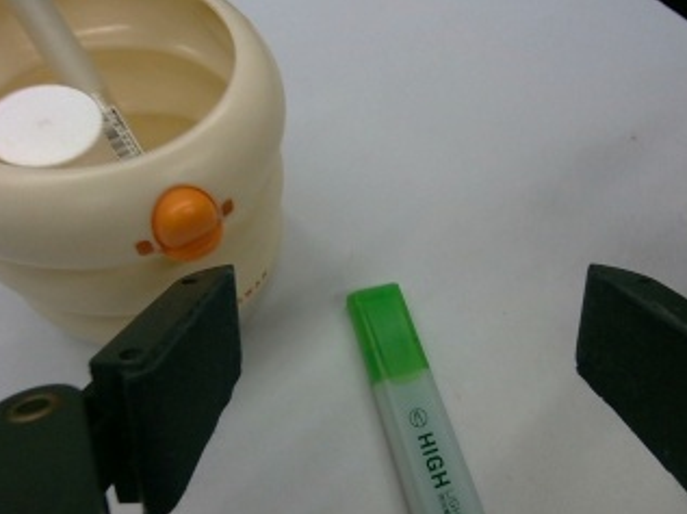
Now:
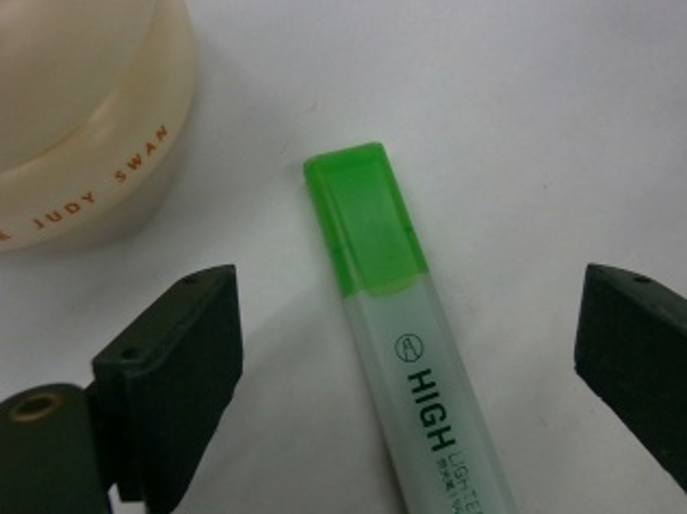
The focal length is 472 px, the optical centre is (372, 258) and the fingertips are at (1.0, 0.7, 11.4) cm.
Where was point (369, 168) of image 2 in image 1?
[391, 299]
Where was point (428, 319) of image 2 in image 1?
[429, 399]
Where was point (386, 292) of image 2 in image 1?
[402, 381]
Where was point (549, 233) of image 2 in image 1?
[509, 343]
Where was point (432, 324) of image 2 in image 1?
[432, 402]
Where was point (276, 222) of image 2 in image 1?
[329, 342]
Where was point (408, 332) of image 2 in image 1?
[417, 407]
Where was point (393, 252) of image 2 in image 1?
[406, 354]
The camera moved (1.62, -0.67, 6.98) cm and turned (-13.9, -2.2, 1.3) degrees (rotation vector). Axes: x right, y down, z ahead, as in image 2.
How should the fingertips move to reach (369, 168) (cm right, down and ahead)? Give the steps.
Match in image 1: (391, 299)
Lens distortion: small
With the camera's turn undone = (391, 299) rotated by (13.9, 2.2, -1.3) degrees = (409, 183)
Disparity in x = 409 − 369 = 40 px
Pixels from centre = 409 − 372 = 37 px
Depth = (focal length × move right − pixels from centre × move ahead) / disparity = (472 × 1.62 − 37 × 6.98) / 40 = (764.64 − 258.26) / 40 = 506.38 / 40 = 12.7 cm
Right of the camera = (x − centre x) × depth / focal length = (369 − 372) × 12.7 / 472 = -0.1 cm
Down from the camera = (y − centre y) × depth / focal length = (168 − 258) × 12.7 / 472 = -2.4 cm
From the fingertips = (right, down, depth) − fingertips = (-0.1, -2.4, 12.7) − (1.0, 0.7, 11.4) = (-1.1, -3.1, 1.3) cm
Between the fingers? no
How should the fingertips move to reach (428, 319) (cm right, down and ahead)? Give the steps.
Match in image 1: (429, 399)
Lens distortion: small
With the camera's turn undone = (429, 399) rotated by (13.9, 2.2, -1.3) degrees = (447, 279)
Disparity in y = 279 − 319 = -40 px
Pixels from centre = 279 − 258 = 21 px
Depth = (focal length × move down − pixels from centre × move ahead) / disparity = (472 × (-0.67) − 21 × 6.98) / (-40) = (-316.24 − 146.58) / (-40) = -462.82 / (-40) = 11.6 cm
Right of the camera = (x − centre x) × depth / focal length = (428 − 372) × 11.6 / 472 = 1.4 cm
Down from the camera = (y − centre y) × depth / focal length = (319 − 258) × 11.6 / 472 = 1.5 cm
From the fingertips = (right, down, depth) − fingertips = (1.4, 1.5, 11.6) − (1.0, 0.7, 11.4) = (0.4, 0.8, 0.2) cm
Between the fingers? yes
